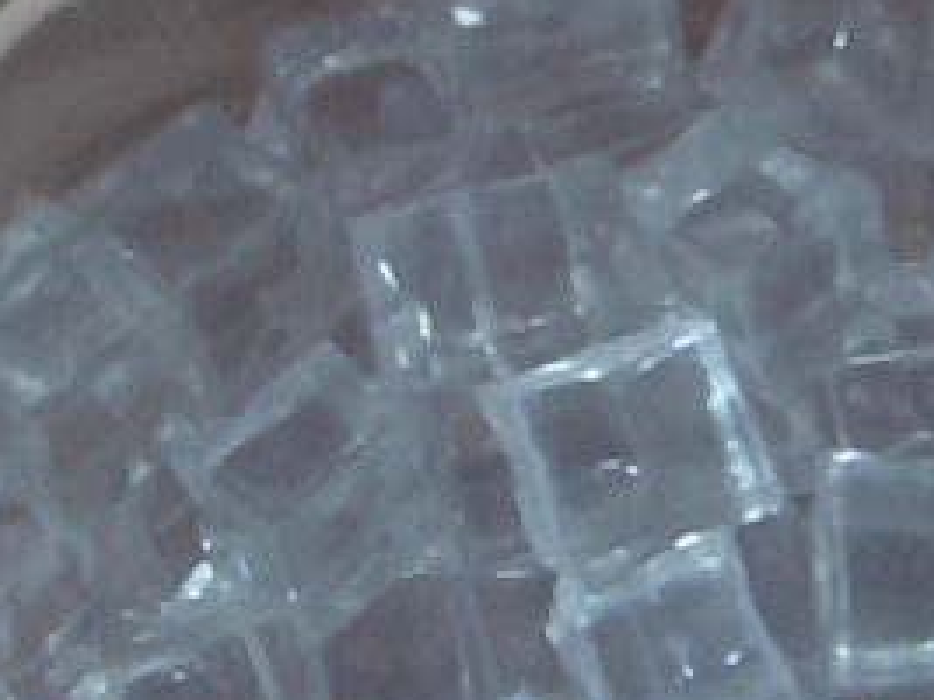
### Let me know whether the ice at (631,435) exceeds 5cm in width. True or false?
False

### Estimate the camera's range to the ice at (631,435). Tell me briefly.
Close to 17.0cm.

